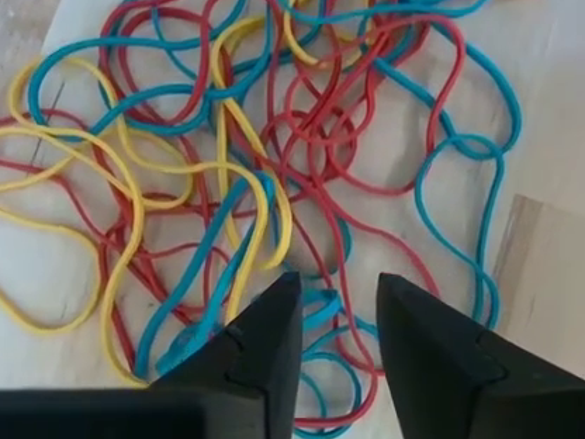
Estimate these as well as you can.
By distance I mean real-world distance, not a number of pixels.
line length the point at (49, 107) to the point at (66, 175): 1.0 in
the point at (106, 159) depth: 6.3 in
farther from viewpoint the point at (210, 356) vs the point at (151, 327): the point at (151, 327)
estimated depth of the point at (66, 175): 6.3 in
range the point at (26, 342) to the point at (210, 356): 4.8 in
depth of the point at (276, 155): 6.3 in
depth to the point at (49, 107): 6.4 in
estimated 3D distance, the point at (106, 159) to the point at (276, 155): 2.3 in
